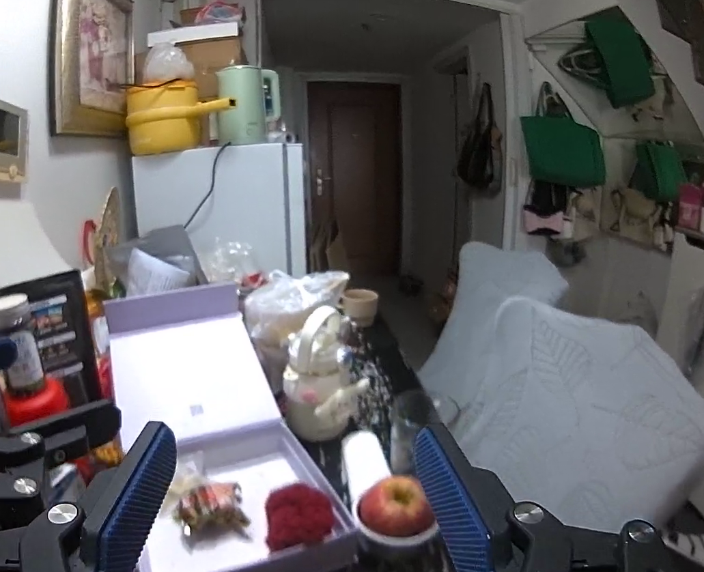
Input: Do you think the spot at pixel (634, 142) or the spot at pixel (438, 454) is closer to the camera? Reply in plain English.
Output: Looking at the spot at pixel (634, 142) and the spot at pixel (438, 454), the camera sits closer to the spot at pixel (438, 454).
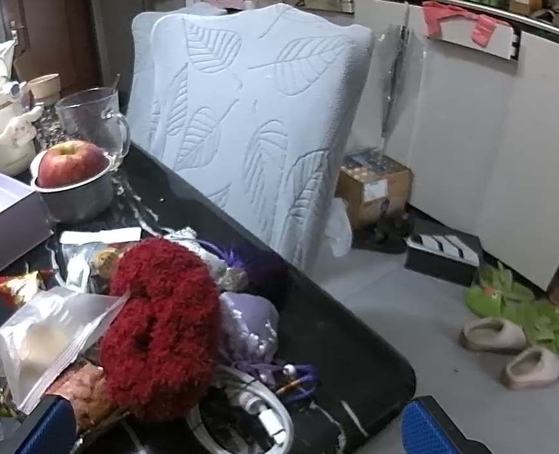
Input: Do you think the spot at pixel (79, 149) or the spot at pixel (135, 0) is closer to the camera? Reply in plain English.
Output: Looking at the spot at pixel (79, 149) and the spot at pixel (135, 0), the camera sits closer to the spot at pixel (79, 149).
